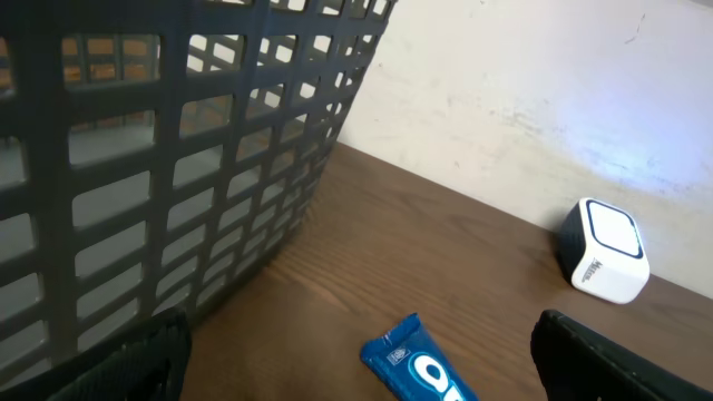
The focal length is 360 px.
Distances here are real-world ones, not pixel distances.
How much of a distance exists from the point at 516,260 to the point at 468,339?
0.627ft

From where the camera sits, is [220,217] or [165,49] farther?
[220,217]

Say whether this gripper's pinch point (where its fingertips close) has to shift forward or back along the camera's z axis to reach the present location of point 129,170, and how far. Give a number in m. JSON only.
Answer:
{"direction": "forward", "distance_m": 0.020}

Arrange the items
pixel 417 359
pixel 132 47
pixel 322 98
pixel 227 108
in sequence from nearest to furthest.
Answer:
pixel 227 108
pixel 322 98
pixel 417 359
pixel 132 47

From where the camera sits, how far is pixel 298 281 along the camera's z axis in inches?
13.17

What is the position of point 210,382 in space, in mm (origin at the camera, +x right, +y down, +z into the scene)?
(-97, 119, 235)

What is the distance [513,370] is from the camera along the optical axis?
0.33 m

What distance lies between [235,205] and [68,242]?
0.09 m

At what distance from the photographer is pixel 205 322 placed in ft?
0.88

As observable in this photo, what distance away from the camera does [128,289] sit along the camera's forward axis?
150mm

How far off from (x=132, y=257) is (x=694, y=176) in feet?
2.22

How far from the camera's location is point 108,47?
0.33m

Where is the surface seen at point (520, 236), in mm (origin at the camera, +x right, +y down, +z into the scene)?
(247, 54, 549)

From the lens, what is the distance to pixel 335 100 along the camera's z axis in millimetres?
243

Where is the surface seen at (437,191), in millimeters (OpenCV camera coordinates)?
(128, -17, 589)

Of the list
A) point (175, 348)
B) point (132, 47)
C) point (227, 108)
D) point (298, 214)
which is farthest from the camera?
point (132, 47)

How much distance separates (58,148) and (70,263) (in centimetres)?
4.4

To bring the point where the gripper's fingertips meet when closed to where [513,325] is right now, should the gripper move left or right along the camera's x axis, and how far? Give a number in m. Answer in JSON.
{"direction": "right", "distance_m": 0.164}

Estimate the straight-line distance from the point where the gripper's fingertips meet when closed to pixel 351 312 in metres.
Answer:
0.24

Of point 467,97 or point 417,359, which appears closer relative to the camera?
point 417,359

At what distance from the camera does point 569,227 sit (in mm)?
522

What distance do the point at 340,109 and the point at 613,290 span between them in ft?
1.42

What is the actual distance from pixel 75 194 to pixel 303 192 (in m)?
0.20

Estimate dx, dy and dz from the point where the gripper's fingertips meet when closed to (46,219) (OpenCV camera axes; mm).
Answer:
(-85, -29, 3)

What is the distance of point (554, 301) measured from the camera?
0.44 m

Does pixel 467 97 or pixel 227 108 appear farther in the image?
pixel 467 97

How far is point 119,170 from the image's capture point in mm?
111
